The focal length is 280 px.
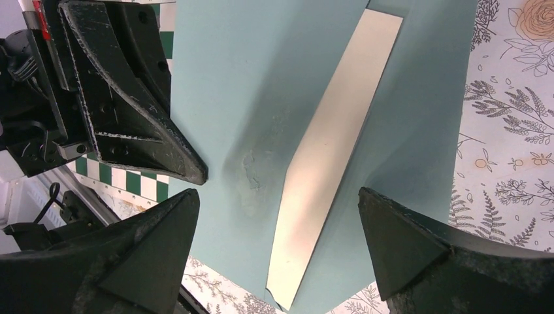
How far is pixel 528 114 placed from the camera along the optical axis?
0.238m

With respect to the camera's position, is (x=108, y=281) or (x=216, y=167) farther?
(x=216, y=167)

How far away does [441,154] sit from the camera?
125mm

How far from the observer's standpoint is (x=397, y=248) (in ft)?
0.331

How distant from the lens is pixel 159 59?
0.617 ft

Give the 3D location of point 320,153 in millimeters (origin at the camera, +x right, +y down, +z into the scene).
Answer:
(21, -3, 143)

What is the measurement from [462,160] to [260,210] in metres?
0.208

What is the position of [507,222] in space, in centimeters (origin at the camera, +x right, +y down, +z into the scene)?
(20.8, 5.6, 25.5)

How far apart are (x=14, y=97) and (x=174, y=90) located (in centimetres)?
16.0

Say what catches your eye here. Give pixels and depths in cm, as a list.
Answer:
- envelope [261,78]: 14.5 cm

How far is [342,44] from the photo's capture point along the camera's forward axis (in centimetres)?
12.8

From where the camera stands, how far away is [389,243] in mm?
109

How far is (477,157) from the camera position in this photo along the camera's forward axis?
0.258m

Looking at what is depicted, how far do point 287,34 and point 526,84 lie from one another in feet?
0.747

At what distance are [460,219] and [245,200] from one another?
222 mm

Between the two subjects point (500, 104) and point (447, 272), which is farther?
point (500, 104)

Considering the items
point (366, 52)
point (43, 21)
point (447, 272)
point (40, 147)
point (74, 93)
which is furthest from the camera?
point (40, 147)

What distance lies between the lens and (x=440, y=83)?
118 millimetres
